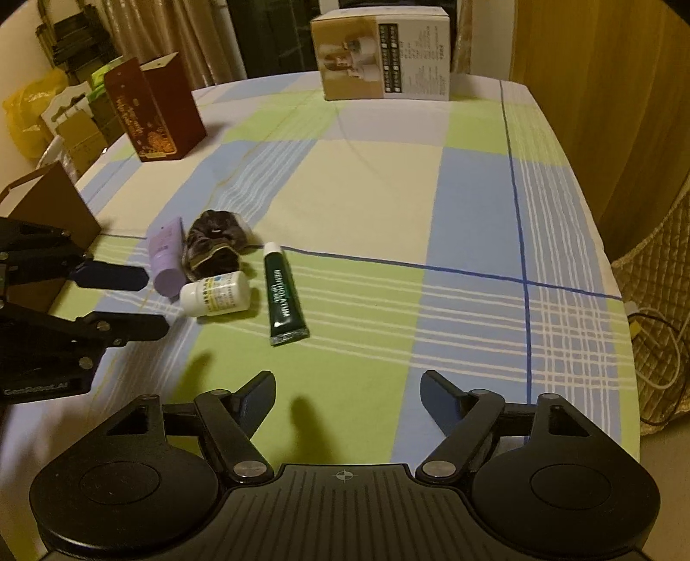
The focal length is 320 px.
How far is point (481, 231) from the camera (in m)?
0.240
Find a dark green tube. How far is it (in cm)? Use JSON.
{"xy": [283, 298], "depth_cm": 21.9}
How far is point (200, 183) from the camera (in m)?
0.339
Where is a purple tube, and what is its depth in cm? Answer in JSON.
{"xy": [166, 259], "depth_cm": 23.5}
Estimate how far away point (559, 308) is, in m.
0.192
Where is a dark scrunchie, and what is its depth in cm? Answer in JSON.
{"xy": [214, 246], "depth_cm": 22.4}
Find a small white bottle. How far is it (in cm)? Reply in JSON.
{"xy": [216, 294], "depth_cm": 21.1}
